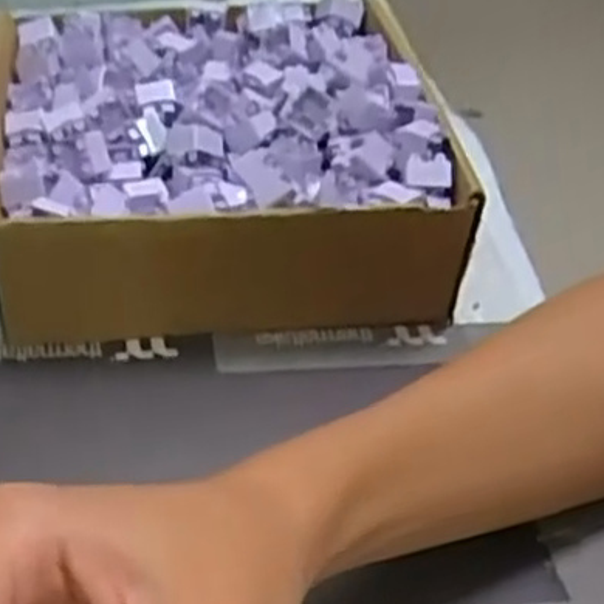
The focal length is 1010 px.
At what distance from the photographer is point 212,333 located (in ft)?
1.44

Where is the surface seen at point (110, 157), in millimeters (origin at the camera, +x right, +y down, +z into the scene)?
(-90, -68, 472)

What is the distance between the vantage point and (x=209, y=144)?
1.556 ft

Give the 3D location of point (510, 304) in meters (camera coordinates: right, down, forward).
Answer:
(0.102, 0.001, 0.513)

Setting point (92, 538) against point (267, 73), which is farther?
point (267, 73)

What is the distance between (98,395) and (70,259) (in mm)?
59

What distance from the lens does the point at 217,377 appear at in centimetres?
42.5

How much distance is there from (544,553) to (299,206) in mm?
162

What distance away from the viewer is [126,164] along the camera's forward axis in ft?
1.54

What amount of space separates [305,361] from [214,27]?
0.694 ft

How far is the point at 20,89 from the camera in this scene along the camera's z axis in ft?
1.63

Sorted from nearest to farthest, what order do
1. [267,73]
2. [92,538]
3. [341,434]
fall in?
[92,538]
[341,434]
[267,73]

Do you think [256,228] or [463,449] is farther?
[256,228]

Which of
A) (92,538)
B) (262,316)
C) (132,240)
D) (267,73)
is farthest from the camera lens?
(267,73)

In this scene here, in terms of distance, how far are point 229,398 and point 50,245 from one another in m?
0.10

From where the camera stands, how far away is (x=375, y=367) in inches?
17.27

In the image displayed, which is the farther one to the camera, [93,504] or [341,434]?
[341,434]

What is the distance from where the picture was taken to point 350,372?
43.6 cm

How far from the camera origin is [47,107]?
49.0 cm

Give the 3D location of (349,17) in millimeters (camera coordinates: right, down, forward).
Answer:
(25, -153, 556)

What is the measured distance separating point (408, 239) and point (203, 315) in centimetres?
9.1

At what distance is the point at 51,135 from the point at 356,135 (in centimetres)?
13.8

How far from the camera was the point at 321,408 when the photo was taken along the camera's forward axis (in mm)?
424
